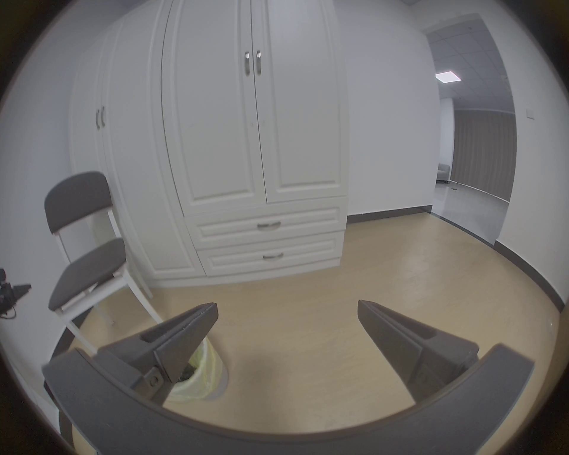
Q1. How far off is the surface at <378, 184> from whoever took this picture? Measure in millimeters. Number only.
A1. 1322

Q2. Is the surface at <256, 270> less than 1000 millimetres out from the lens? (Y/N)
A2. Y

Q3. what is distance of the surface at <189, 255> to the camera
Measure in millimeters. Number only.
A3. 737

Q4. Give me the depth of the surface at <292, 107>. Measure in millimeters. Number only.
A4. 522

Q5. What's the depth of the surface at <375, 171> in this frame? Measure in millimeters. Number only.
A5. 1258

